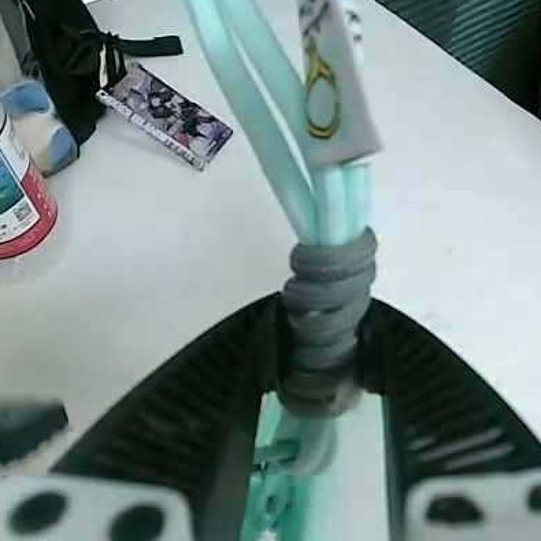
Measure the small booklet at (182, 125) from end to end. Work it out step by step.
Real size ~ 10.4 cm
Edges: (118, 81), (218, 151)
Size in the image = sqrt((218 - 118)**2 + (151 - 81)**2) = 122 px
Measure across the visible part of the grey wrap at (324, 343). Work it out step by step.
Real size ~ 3.7 cm
Edges: (321, 416), (330, 247)
Size in the image = sqrt((330 - 321)**2 + (416 - 247)**2) = 169 px
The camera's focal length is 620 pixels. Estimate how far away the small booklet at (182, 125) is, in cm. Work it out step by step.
Depth = focal length * real size / size in the image = 620 * 10.4 / 122 = 52.9 cm
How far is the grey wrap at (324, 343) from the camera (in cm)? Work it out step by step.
Depth = focal length * real size / size in the image = 620 * 3.7 / 169 = 13.6 cm
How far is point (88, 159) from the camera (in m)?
0.512
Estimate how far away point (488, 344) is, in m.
0.439
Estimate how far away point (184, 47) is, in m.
0.606
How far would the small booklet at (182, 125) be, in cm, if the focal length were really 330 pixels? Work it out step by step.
Depth = focal length * real size / size in the image = 330 * 10.4 / 122 = 28.1 cm
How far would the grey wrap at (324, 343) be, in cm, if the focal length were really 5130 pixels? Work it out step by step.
Depth = focal length * real size / size in the image = 5130 * 3.7 / 169 = 112.3 cm
